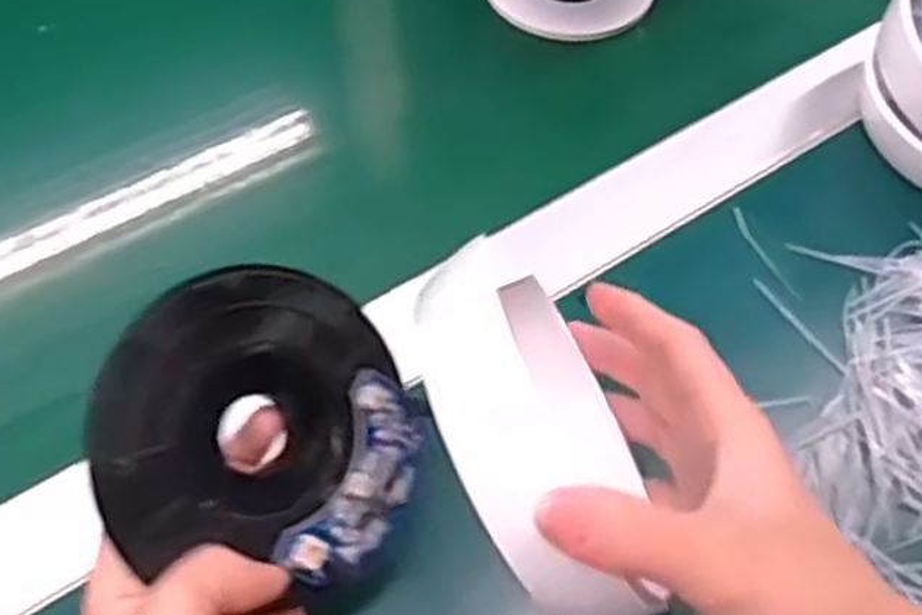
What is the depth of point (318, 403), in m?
0.300
